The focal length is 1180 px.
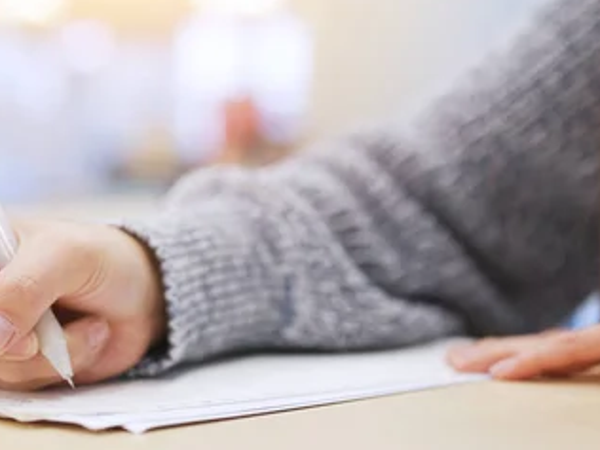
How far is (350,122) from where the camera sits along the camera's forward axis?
2338mm

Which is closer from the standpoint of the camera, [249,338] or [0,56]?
[249,338]

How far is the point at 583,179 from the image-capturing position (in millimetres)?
746

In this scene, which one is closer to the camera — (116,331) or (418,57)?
(116,331)

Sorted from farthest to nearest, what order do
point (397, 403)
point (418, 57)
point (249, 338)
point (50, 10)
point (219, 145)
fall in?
1. point (50, 10)
2. point (219, 145)
3. point (418, 57)
4. point (249, 338)
5. point (397, 403)

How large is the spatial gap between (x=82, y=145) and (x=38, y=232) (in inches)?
139

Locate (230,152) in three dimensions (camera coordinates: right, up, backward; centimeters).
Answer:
(-18, 18, -301)

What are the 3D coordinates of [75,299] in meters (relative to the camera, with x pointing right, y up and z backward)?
(-0.09, -0.03, -0.47)

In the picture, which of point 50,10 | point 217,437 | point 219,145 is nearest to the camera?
point 217,437

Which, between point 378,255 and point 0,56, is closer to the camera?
point 378,255

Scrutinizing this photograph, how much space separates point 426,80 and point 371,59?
0.15m

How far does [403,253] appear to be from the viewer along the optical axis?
687mm

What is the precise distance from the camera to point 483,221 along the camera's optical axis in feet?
2.36

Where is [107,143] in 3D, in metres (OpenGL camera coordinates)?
(-0.66, 0.28, -4.02)

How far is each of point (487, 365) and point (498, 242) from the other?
0.70ft

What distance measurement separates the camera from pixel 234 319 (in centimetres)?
55

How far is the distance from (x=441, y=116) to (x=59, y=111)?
11.2 ft

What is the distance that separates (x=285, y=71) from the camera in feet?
12.6

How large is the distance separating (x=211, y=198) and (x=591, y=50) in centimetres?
26

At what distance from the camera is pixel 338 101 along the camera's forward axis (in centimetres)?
237

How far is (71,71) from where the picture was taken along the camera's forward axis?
4118 mm

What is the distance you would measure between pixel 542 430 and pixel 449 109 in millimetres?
353

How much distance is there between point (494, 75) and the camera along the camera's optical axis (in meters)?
0.73
